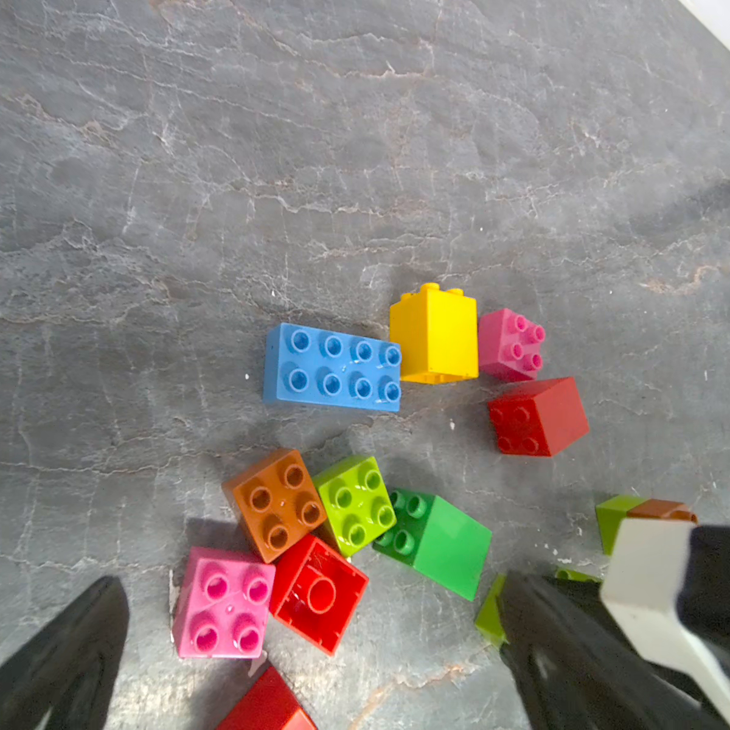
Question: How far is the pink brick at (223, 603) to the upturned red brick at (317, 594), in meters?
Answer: They're about 0.040 m apart.

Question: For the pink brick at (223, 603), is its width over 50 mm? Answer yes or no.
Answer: no

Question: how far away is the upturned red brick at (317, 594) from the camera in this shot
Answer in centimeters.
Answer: The camera is 17.0 cm from the upturned red brick at (317, 594).

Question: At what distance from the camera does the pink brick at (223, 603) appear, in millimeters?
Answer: Around 152 mm.

